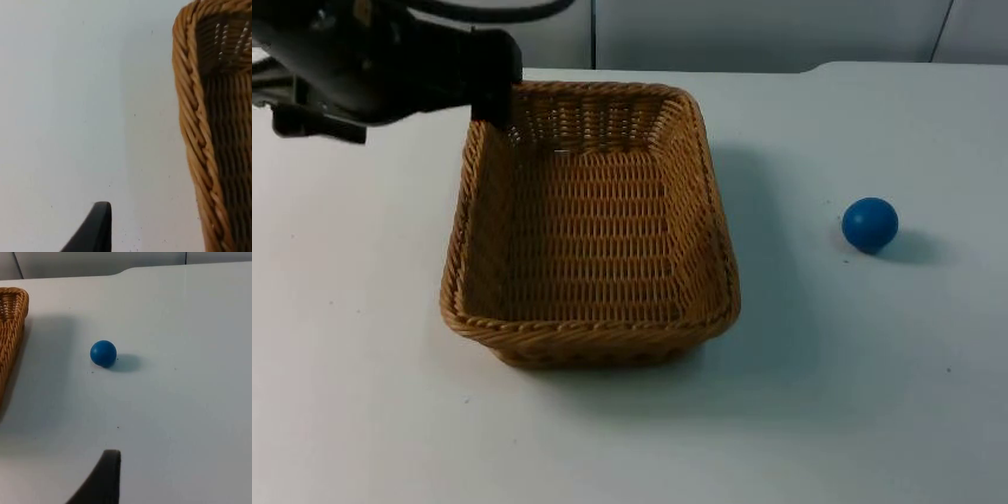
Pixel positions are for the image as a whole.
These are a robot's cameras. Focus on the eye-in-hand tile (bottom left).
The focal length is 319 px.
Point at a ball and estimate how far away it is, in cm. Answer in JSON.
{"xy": [103, 353], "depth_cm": 50.6}
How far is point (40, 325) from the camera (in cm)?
62.3
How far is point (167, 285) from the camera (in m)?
0.686
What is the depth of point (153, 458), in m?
0.419
